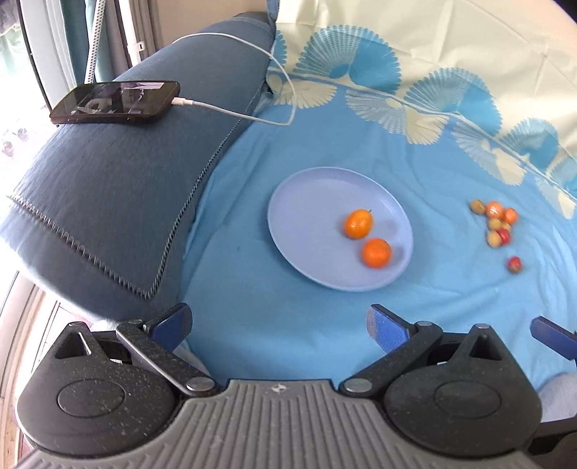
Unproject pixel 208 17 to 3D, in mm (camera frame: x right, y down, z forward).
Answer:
(-232, -717, 614)

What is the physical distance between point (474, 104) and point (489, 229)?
348 mm

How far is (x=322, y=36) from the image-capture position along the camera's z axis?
0.460 meters

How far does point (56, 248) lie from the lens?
15.1 centimetres

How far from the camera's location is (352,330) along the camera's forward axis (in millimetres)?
271

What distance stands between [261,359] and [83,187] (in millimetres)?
233

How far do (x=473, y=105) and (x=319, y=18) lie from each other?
0.420 m

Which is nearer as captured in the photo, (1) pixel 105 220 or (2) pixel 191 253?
(1) pixel 105 220

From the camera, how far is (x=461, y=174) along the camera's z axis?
442 millimetres

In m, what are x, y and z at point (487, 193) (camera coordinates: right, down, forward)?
(0.420, -0.097, 0.422)

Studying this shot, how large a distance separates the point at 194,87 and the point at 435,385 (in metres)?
0.364

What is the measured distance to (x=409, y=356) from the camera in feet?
0.232

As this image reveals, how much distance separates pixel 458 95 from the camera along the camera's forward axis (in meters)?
0.474

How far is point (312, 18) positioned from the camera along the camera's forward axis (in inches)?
17.00

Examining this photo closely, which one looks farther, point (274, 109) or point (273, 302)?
point (274, 109)

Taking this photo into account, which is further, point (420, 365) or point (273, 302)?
point (273, 302)

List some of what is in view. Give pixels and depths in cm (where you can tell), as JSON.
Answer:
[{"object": "pale blue plate", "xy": [307, 216], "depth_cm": 35.0}, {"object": "white charging cable", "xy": [294, 96]}, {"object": "small stem", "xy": [370, 210]}, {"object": "phone", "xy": [115, 102], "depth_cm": 21.7}, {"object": "dark blue cushion", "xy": [119, 188], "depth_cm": 20.1}]

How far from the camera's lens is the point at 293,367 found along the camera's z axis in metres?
0.249
